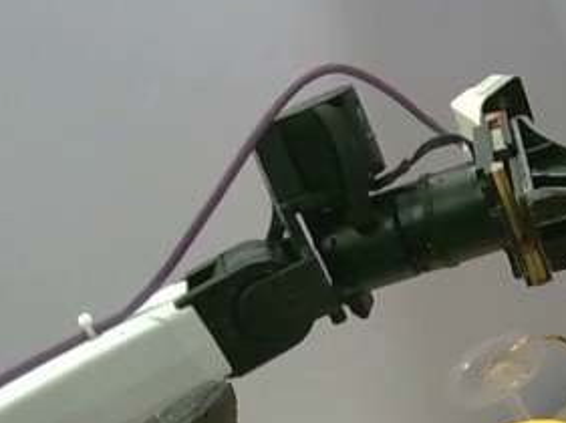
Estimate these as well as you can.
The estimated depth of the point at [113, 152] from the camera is 83 cm.
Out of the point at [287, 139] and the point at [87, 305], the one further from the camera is the point at [87, 305].
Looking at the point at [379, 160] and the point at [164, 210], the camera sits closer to the point at [379, 160].
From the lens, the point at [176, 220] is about 85 cm away.
